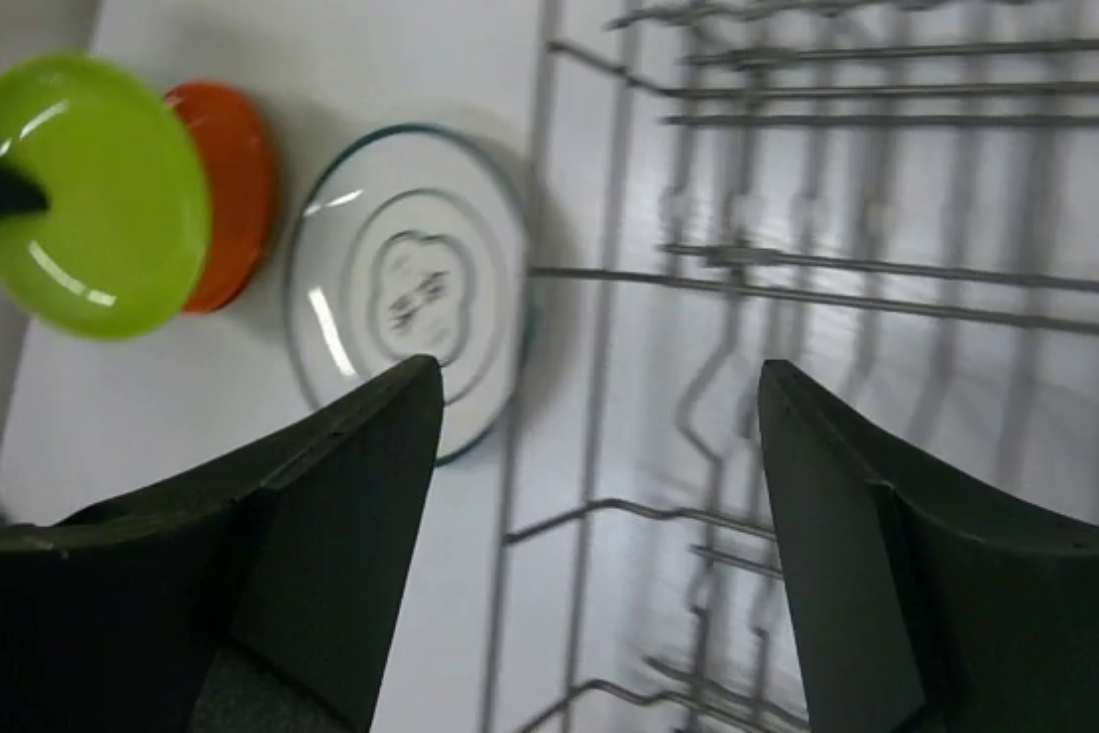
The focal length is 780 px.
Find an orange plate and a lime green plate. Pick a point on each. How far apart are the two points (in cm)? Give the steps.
Orange plate: at (223, 122), depth ≈ 48.1 cm
Lime green plate: at (104, 265), depth ≈ 42.3 cm
Offset in the image plane ≈ 9.6 cm
Depth offset = 48.1 − 42.3 = 5.8 cm
Straight-line distance = √(offset in the image plane² + depth offset²) = √(9.6² + 5.8²) = 11.2 cm
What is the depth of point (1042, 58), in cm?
28.1
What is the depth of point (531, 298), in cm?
38.4
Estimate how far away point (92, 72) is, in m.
0.396
